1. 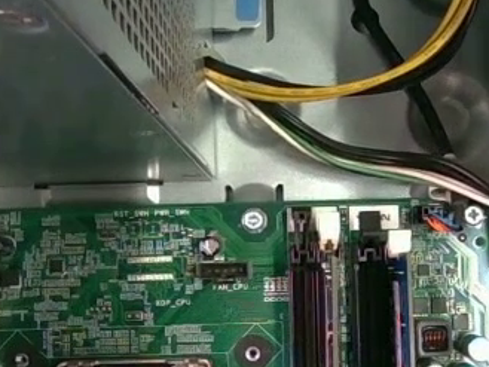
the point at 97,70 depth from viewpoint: 90 mm.
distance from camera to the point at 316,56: 212 mm.
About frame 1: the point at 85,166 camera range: 176 mm.
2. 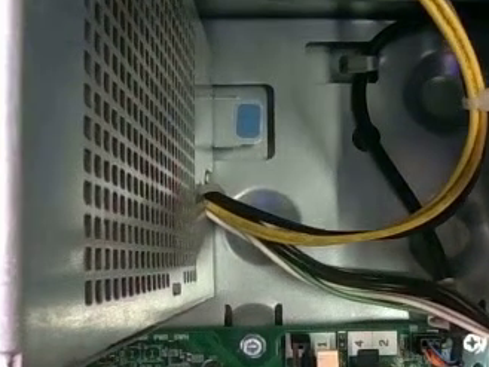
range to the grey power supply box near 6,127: 58 mm.
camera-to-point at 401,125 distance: 209 mm.
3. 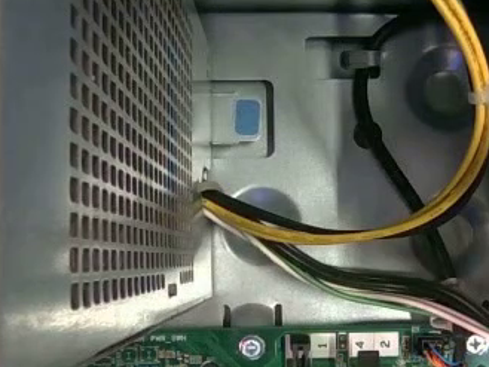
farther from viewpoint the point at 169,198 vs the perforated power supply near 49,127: The point at 169,198.
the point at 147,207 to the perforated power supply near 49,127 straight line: 48 mm.
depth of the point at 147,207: 112 mm.
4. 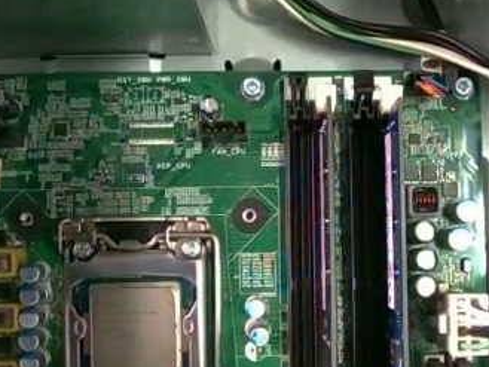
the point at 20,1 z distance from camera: 176 mm.
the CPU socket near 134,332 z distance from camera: 194 mm.
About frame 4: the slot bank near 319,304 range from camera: 193 mm.
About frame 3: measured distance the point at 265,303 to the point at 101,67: 129 mm.
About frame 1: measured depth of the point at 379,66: 210 mm.
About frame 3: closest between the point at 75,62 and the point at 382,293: The point at 75,62.
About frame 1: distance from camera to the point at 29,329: 196 mm.
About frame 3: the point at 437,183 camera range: 201 mm.
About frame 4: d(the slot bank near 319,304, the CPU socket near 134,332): 61 mm.
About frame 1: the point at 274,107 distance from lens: 188 mm.
